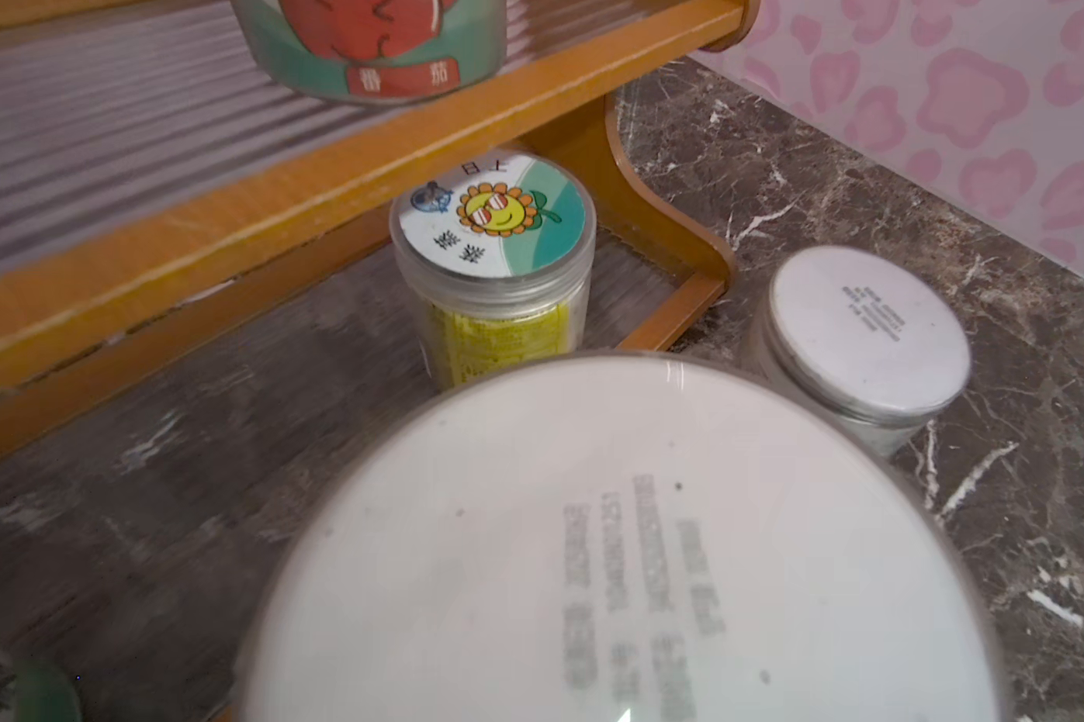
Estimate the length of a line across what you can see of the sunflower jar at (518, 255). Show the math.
Actual size ≈ 7.5 cm
Edges: (410, 287), (594, 233)
Size in pixels = √((594 − 410)² + (287 − 233)²) = 192 px
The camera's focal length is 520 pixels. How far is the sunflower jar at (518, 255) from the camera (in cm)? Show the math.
Distance = focal length × actual size ÷ size in pixels = 520 × 7.5 ÷ 192 = 20.3 cm
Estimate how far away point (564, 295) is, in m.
0.211
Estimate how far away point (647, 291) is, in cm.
33.9
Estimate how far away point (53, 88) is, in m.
0.139
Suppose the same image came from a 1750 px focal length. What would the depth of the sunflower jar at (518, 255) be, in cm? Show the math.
Distance = focal length × actual size ÷ size in pixels = 1750 × 7.5 ÷ 192 = 68.4 cm
